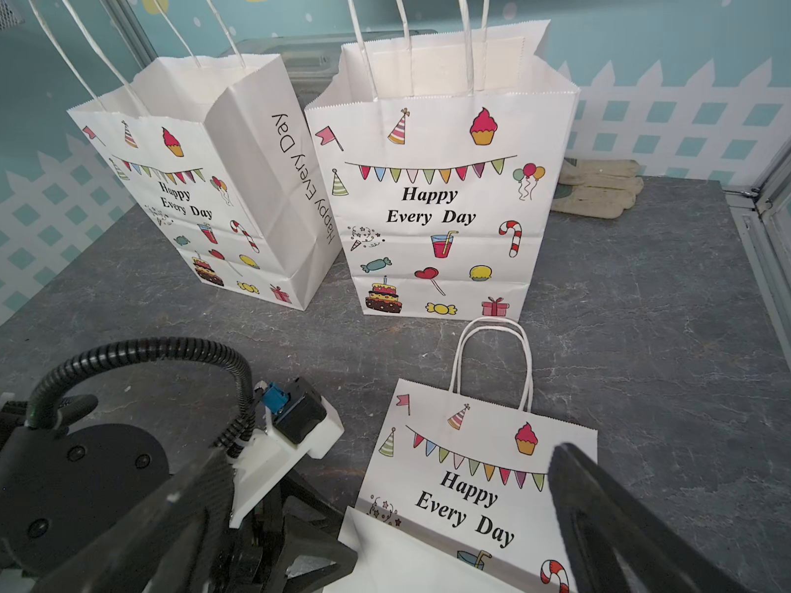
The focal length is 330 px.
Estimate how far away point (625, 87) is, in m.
0.51
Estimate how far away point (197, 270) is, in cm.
54.2
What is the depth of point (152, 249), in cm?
64.5
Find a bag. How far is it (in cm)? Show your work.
Pixel: (441, 116)
Opposite edges: (312, 131), (553, 192)
Size in pixels = √((553 − 312)² + (192 − 131)²) = 249 px
Actual size ≈ 21.3 cm
Distance from the camera = focal length × actual size ÷ size in pixels = 330 × 21.3 ÷ 249 = 28.2 cm
